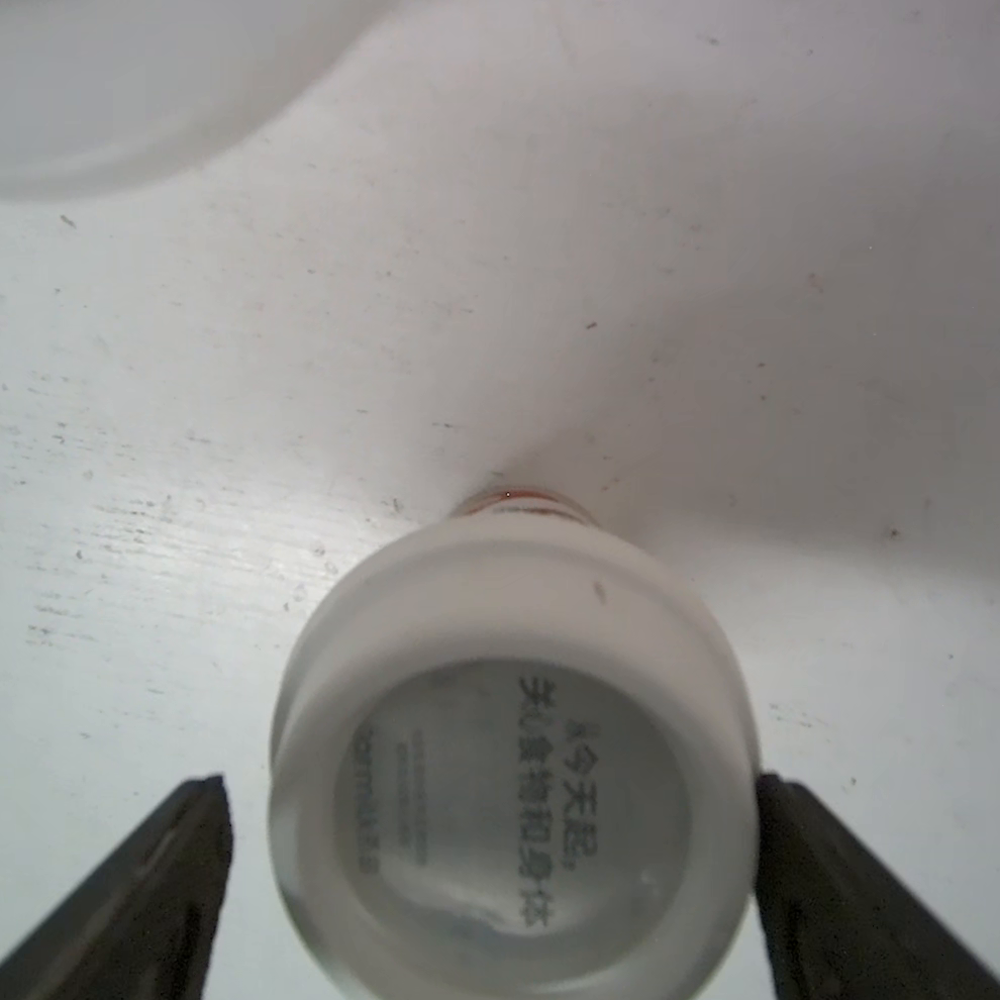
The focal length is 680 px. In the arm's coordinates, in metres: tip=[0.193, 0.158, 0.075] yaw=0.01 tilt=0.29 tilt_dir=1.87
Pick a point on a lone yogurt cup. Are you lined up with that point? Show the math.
Lone yogurt cup: at (512, 763)
Going straight down, the gripper lands at: (477, 820)
Gap right in the image ≈ 0.005 m
Gap up in the image ≈ 0.013 m
Image right, in the arm's axes = (cos(yaw), sin(yaw)) = (cos(0.01), sin(0.01)) = (1.000, 0.010)
Image up, in the arm's axes = (-sin(yaw), cos(yaw)) = (-0.010, 1.000)
Move = gap right × image right + gap up × image up = 0.005 × (1.000, 0.010) + 0.013 × (-0.010, 1.000) = (0.005, 0.013) m
Target = tip + move = (0.193, 0.158) + (0.005, 0.013) = (0.198, 0.171) m
Length of the move = √(0.005² + 0.013²) = 0.014 m
Lined up (within 0.02 m)? 0.014 < 0.02, so yes
